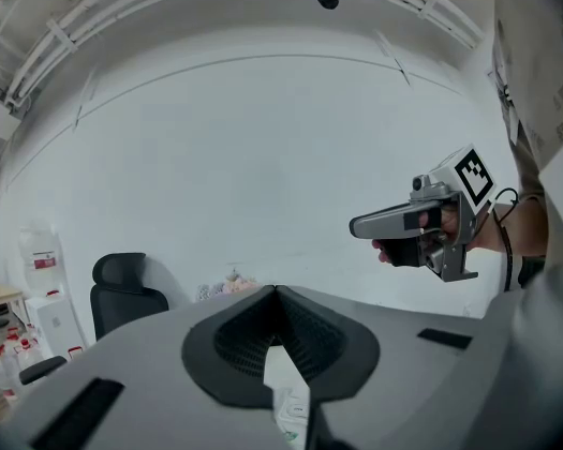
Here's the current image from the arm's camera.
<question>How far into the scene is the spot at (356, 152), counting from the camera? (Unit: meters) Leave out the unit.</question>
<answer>0.661</answer>
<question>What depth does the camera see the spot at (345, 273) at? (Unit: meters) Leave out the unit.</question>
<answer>0.668</answer>
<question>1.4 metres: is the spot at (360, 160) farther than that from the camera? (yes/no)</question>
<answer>no</answer>
